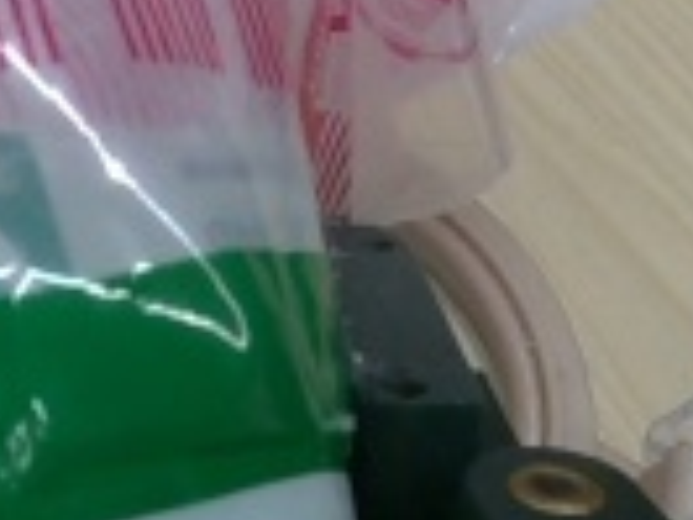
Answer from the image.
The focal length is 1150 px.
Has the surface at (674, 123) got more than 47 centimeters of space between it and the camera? no
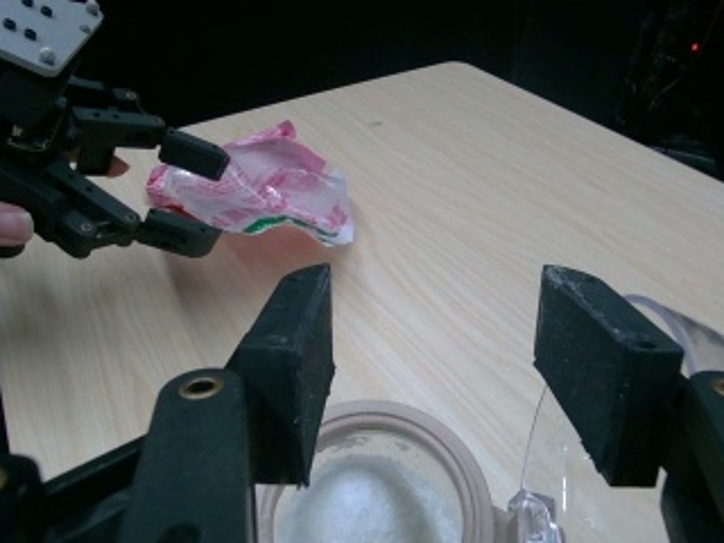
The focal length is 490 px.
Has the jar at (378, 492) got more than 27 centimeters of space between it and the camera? no
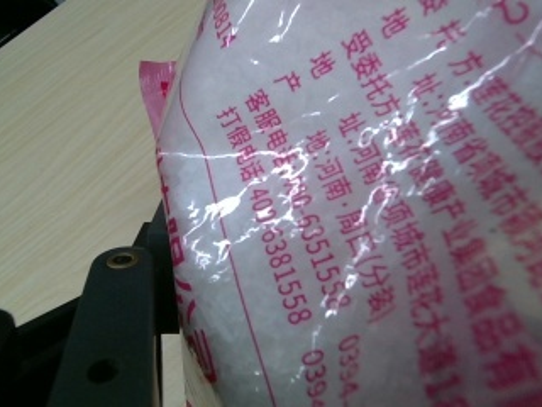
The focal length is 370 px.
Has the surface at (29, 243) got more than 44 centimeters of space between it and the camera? no
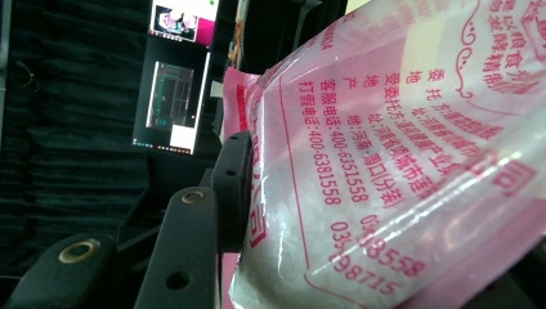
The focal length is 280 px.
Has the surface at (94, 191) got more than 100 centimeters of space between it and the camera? yes
